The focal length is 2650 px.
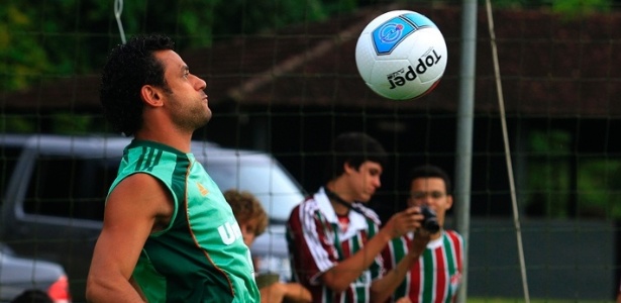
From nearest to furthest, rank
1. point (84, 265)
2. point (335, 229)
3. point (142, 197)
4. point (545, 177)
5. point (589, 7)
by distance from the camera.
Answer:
1. point (142, 197)
2. point (335, 229)
3. point (84, 265)
4. point (589, 7)
5. point (545, 177)

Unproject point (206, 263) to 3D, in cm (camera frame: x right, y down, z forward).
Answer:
(-35, 38, 891)

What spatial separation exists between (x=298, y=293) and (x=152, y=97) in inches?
177

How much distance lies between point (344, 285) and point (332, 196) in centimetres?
62

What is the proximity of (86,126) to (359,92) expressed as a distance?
16.2 feet

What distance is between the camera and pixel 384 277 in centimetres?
1374

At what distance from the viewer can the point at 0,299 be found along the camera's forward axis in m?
16.2

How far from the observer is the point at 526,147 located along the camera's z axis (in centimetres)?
4181

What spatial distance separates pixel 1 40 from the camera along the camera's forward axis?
1244 inches

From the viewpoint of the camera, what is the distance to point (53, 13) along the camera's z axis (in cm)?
3731

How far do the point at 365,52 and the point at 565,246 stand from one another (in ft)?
63.3

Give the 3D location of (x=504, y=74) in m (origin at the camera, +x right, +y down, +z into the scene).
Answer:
(2.59, -1.03, 35.34)

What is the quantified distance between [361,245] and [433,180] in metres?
0.65

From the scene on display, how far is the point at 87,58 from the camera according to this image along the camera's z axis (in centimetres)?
3941

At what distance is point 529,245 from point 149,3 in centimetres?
935

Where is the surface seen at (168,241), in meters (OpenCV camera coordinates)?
(-0.48, 0.30, 8.88)

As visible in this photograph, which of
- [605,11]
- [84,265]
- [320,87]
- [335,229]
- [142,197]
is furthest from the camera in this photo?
[605,11]

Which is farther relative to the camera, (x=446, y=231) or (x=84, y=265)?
(x=84, y=265)

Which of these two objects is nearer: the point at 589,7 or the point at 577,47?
the point at 589,7

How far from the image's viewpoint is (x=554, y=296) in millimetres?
29437

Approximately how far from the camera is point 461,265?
559 inches

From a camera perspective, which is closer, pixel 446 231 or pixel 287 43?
pixel 446 231

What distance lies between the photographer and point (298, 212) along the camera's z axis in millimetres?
13789
